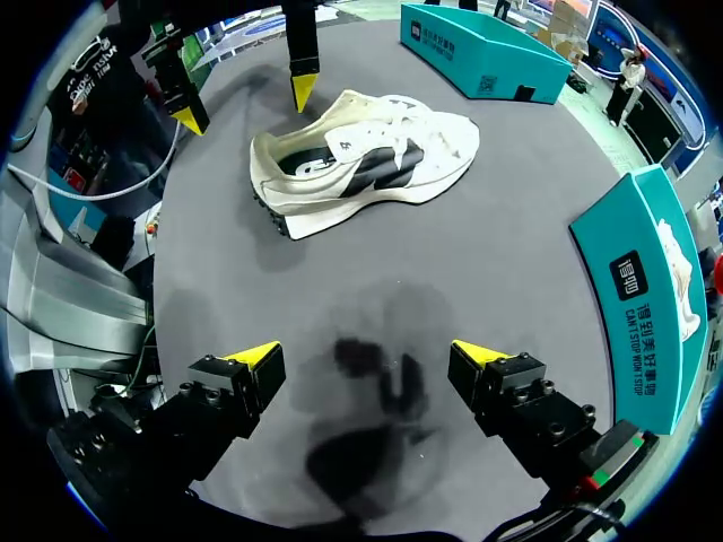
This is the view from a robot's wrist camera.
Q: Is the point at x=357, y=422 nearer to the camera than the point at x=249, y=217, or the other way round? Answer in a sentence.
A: Comparing the point at x=249, y=217 with the point at x=357, y=422, the nearer to the camera is the point at x=357, y=422.
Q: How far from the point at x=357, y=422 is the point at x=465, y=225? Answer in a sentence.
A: The 3D distance between the point at x=465, y=225 and the point at x=357, y=422 comes to 252mm.
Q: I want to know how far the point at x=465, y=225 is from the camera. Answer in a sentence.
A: In this image, the depth of the point at x=465, y=225 is roughly 269mm.
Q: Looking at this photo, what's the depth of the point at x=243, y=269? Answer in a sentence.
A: The point at x=243, y=269 lies at roughly 264mm from the camera.
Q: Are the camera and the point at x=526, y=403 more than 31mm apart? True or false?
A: True.
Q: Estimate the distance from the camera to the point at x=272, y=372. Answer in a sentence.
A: The depth at the point at x=272, y=372 is 92mm.
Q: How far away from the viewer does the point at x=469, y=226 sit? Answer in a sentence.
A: Relative to the camera, the point at x=469, y=226 sits at a depth of 268mm.
